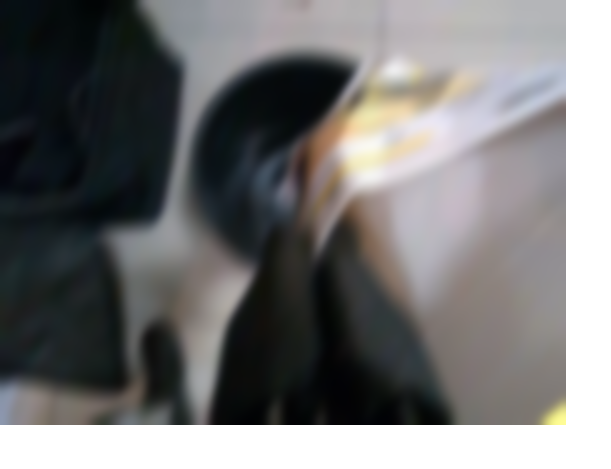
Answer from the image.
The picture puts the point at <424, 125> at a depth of 4.1 in.
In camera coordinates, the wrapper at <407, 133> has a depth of 4.1 in.
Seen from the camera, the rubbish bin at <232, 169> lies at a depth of 20.6 in.
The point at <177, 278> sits 24.8 in from the camera.
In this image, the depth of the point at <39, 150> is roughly 17.6 in.
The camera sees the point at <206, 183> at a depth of 16.0 in.
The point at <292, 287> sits 2.5 in from the camera.
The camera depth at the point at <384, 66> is 6.6 in.
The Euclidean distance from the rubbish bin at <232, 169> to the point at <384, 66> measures 14.7 in.
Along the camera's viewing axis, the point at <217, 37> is 26.3 in out.
